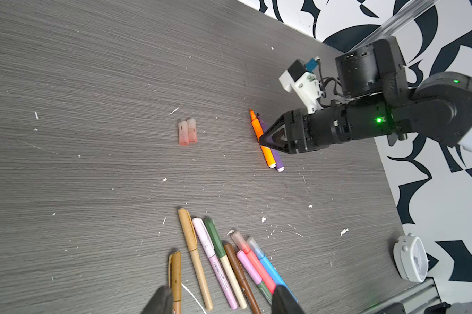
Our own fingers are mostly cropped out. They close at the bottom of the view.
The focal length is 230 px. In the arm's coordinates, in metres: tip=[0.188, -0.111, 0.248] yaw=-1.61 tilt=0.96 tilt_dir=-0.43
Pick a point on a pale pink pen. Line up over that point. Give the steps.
Pale pink pen: pixel (214, 262)
Where the gripper would land: (123, 282)
Offset right in the image ≈ 0.123 m
Offset up in the image ≈ 0.022 m
Image right, in the arm's axes = (cos(yaw), sin(yaw)) = (cos(-1.61), sin(-1.61)) = (-0.039, -0.999)
Image up, in the arm's axes = (-sin(yaw), cos(yaw)) = (0.999, -0.039)
Move = offset right × image right + offset up × image up = 0.123 × (-0.039, -0.999) + 0.022 × (0.999, -0.039) = (0.017, -0.124) m
Goal = tip + move = (0.188, -0.111) + (0.017, -0.124) = (0.205, -0.235) m
Distance to move = √(0.017² + (-0.124)²) = 0.125 m
Lined up already (within 0.02 m)? 0.125 ≥ 0.02, so no
